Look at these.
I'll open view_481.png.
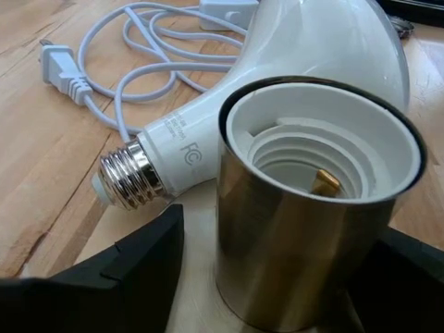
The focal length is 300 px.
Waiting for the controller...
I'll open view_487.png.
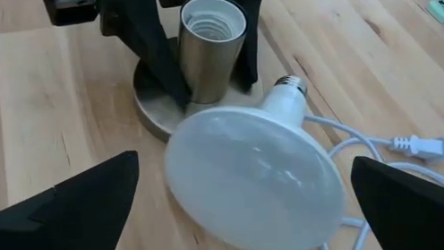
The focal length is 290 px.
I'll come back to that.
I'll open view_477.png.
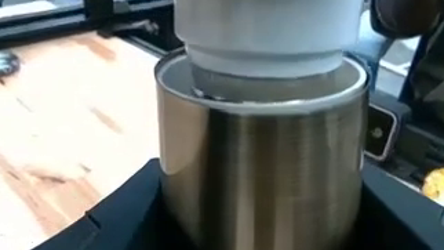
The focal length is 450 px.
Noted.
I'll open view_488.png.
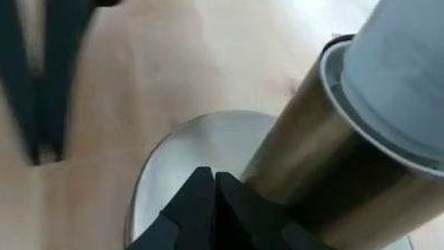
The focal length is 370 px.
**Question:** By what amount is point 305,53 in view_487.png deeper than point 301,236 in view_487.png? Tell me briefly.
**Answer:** Something like 5.2 inches.

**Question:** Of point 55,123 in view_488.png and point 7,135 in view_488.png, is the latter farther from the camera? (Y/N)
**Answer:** Y

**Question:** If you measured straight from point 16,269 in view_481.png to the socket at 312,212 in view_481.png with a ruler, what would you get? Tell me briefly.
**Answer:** Estimated: 4.4 inches.

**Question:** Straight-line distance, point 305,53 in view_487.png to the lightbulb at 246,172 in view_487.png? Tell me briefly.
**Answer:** 7.1 inches

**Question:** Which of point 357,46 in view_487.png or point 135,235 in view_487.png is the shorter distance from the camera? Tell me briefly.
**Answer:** Point 135,235 in view_487.png, I think.

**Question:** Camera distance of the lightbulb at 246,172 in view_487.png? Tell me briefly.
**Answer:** About 5.8 inches from the camera.

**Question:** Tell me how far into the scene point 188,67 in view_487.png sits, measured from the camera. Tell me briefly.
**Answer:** Around 7.7 inches.

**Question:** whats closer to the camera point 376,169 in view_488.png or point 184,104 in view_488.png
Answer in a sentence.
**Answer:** That would be point 376,169 in view_488.png.

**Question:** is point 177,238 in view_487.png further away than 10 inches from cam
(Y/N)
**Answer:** N

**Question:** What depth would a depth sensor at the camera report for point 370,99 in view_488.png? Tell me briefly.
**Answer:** Somewhere near 2.7 inches.

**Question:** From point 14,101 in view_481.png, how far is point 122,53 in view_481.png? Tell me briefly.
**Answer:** roughly 3.6 inches

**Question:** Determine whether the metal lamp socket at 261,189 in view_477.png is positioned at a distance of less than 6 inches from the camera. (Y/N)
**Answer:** Y

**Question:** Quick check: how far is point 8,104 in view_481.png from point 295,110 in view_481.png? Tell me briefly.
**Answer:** Estimated: 6.9 inches.

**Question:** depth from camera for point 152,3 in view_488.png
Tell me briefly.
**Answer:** Depth: 8.3 inches.

